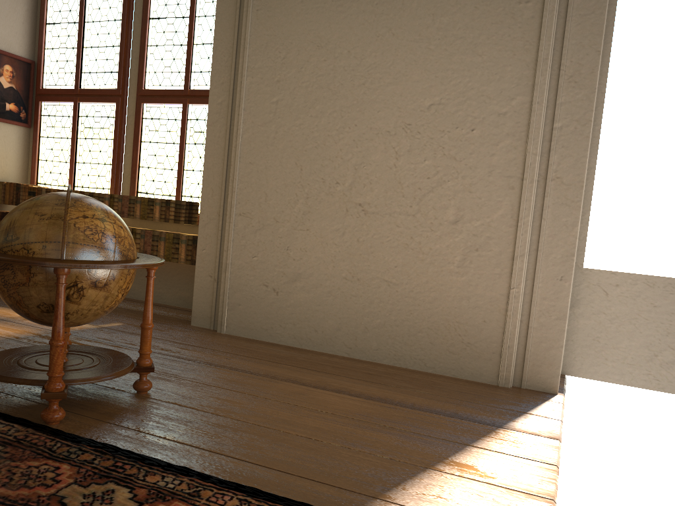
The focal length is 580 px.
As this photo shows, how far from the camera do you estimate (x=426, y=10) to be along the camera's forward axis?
219 inches

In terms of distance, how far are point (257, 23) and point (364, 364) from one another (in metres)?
3.77

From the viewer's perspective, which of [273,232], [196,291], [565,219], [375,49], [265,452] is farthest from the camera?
[196,291]

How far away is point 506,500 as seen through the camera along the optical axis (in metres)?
3.07

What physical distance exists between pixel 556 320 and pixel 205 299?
3.78 meters

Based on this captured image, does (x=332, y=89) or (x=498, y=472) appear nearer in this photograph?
(x=498, y=472)

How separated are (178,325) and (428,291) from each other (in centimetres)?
294

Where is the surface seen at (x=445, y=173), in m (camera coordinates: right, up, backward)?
(1.02, 0.86, -5.54)

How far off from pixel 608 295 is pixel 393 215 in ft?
7.74

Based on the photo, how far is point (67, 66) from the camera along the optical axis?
858 centimetres

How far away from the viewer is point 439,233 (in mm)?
5584

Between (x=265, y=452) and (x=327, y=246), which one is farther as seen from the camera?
(x=327, y=246)

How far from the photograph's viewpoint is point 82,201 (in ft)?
12.4

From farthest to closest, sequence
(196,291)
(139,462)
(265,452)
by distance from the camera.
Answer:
(196,291) → (265,452) → (139,462)

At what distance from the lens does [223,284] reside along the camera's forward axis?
21.4ft

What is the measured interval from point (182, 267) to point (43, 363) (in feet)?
13.4

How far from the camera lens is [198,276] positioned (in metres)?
6.75

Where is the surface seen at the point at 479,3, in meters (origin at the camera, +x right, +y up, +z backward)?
(1.31, 2.40, -5.37)

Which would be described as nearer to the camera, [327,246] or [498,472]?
[498,472]

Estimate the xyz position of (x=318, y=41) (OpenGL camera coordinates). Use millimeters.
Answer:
(-193, 2292, -5992)

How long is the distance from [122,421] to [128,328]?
284cm

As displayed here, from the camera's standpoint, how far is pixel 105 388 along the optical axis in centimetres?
425

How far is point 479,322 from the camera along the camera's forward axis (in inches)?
215
